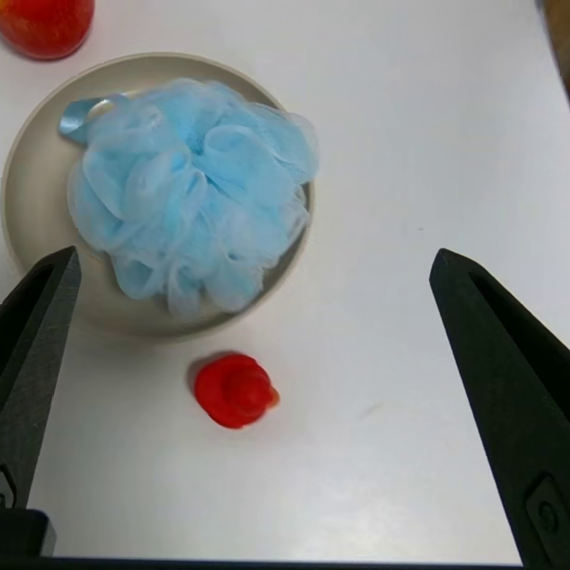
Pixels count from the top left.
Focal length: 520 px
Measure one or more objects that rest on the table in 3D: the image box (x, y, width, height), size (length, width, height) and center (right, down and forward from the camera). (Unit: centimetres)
- red rubber toy: [194, 354, 85, 75]; [4.4, 4.2, 4.1]; [-3.3, 6.8, 32.9] cm

